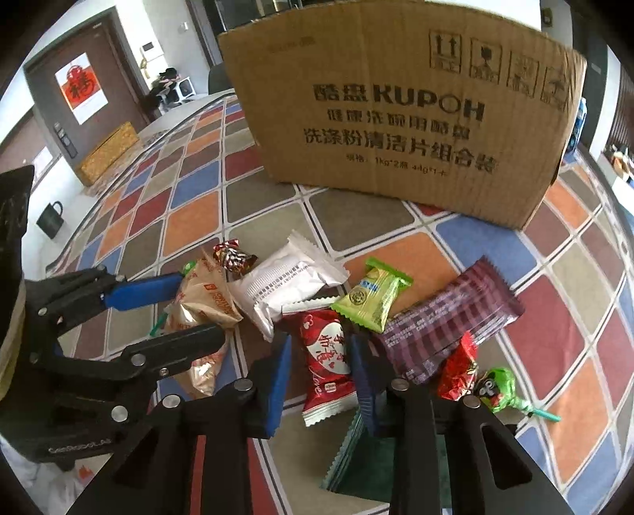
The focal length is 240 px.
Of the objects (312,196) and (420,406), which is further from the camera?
(312,196)

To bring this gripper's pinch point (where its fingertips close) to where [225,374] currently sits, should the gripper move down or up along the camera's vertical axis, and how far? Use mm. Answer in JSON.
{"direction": "down", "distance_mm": 25}

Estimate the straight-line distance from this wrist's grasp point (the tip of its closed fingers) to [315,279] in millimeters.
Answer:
34

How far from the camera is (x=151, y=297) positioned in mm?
128

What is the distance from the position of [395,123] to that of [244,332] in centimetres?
15.8

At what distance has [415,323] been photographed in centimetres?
12.1

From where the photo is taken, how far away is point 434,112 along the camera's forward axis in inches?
4.09

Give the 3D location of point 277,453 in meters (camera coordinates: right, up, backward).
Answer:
(-0.023, -0.096, -0.102)

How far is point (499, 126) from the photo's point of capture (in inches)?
3.51

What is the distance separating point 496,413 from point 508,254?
0.357 ft

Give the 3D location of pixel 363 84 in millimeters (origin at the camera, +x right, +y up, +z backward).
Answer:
(24, 106, -106)

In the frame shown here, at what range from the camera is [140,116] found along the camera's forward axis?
1.421m

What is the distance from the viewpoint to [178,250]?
19.8cm

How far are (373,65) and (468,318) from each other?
148mm

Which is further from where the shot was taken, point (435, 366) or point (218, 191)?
point (218, 191)

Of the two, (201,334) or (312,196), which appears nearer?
(201,334)

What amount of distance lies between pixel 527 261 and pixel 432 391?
120 mm

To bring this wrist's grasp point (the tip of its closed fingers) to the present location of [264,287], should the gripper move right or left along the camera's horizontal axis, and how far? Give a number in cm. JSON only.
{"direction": "left", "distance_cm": 3.1}

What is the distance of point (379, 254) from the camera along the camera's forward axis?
158 millimetres

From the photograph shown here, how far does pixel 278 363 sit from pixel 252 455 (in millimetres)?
68

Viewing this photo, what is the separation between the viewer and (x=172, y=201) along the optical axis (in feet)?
0.825

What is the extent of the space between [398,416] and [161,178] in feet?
1.370

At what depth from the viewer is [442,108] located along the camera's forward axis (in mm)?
100

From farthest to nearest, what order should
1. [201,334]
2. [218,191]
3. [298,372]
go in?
[218,191] > [298,372] > [201,334]

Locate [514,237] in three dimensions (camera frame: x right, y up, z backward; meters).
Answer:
(0.150, 0.027, -0.144)

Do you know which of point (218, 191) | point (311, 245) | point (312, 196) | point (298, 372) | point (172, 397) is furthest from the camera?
point (218, 191)

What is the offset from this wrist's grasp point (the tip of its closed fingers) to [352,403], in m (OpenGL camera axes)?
(0.014, -0.027, 0.023)
